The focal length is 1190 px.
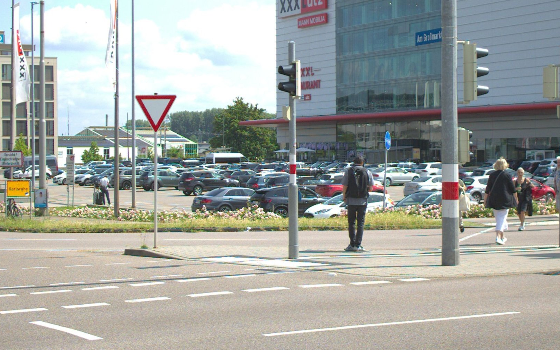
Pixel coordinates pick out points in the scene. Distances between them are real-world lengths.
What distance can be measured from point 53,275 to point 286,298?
19.1ft

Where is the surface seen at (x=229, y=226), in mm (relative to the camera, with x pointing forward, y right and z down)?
(34827, -1478, 1500)

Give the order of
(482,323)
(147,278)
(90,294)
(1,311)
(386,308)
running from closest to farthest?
(482,323)
(386,308)
(1,311)
(90,294)
(147,278)

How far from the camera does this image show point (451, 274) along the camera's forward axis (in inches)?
618

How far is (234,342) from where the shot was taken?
9.88 meters

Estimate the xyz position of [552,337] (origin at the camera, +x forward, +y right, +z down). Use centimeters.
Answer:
(975, 223, 132)

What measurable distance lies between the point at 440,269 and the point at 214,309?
4.73 meters

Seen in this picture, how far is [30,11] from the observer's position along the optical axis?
60766 mm

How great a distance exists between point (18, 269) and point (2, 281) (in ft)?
8.17

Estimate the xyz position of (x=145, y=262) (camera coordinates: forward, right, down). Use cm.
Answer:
(2007, -227, 148)

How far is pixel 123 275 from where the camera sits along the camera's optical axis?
17307 mm

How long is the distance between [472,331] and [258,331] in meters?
1.88

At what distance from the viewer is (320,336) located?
1011 cm

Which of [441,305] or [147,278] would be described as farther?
[147,278]

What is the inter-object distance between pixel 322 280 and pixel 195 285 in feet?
5.24

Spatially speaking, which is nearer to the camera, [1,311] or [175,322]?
[175,322]

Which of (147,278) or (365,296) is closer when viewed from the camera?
(365,296)

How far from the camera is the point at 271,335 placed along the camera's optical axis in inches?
400

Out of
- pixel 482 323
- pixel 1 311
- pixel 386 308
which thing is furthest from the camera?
pixel 1 311

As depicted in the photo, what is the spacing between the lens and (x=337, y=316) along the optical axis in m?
11.4

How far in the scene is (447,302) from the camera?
12551 millimetres

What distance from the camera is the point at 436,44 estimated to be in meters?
17.4

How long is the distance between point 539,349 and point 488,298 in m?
3.62
